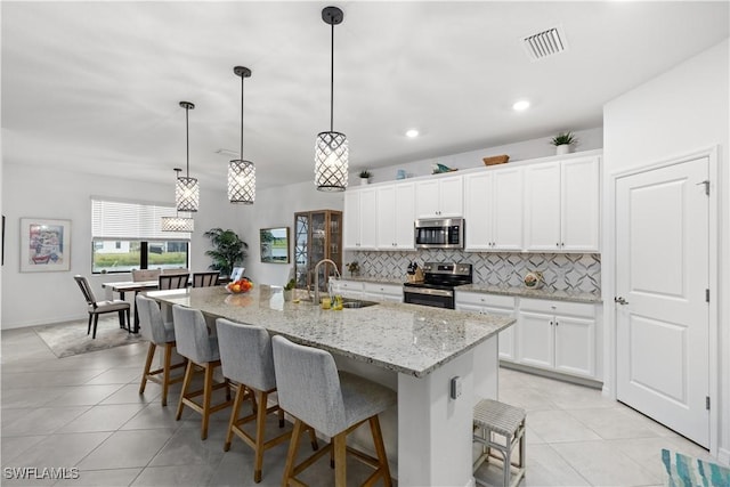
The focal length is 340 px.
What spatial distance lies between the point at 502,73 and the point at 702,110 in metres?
1.38

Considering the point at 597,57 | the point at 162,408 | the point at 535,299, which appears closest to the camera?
the point at 597,57

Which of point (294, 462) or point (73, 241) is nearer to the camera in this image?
point (294, 462)

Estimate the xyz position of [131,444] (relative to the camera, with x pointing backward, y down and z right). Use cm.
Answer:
(-234, 140, -162)

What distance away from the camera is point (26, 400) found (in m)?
3.00

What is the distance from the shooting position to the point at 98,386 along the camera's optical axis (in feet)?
10.9

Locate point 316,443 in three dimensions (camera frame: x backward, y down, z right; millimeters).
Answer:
(-2283, 1354, -329)

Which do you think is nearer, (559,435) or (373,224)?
(559,435)

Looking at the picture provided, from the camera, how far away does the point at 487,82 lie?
110 inches

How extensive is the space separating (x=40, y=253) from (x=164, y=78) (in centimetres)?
520

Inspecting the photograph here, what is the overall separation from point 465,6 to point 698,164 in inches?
79.1

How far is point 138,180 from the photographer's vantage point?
6801 mm

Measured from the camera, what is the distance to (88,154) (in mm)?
4961

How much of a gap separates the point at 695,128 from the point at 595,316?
69.4 inches

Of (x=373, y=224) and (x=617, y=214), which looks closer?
(x=617, y=214)

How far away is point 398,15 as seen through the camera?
199cm

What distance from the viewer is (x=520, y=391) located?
3.25 m

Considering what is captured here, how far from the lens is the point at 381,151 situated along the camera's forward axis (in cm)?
478

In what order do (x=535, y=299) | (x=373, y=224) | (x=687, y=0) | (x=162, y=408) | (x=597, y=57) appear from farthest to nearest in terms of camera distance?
(x=373, y=224) → (x=535, y=299) → (x=162, y=408) → (x=597, y=57) → (x=687, y=0)

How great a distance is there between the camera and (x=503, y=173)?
13.3 feet

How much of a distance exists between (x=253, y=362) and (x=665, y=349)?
3.06m

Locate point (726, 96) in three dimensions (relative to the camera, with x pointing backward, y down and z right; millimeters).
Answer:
(-2213, -967, 2373)

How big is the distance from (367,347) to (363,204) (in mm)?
4027
